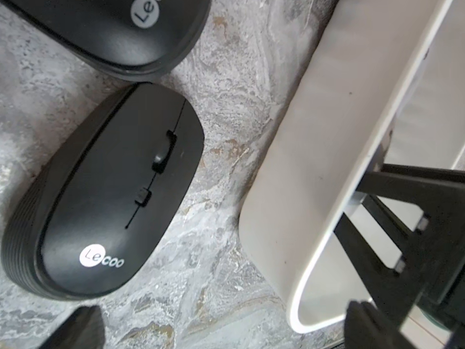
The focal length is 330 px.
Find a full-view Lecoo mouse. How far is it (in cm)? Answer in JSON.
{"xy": [100, 204], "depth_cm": 12.4}
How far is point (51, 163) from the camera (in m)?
0.12
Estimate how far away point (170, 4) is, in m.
0.11
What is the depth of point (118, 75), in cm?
11.6
